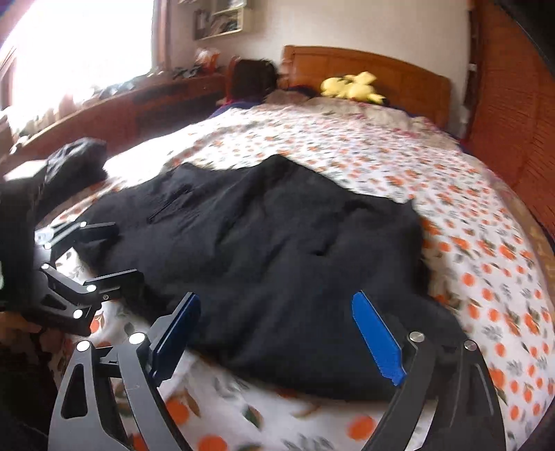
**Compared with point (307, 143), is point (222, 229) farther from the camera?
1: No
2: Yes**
1

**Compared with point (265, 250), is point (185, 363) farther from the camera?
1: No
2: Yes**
1

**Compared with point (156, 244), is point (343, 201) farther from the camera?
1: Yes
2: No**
1

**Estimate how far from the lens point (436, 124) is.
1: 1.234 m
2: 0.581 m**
1

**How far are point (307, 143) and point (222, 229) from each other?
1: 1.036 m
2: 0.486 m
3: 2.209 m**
2

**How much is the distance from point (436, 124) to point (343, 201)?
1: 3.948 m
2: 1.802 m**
2

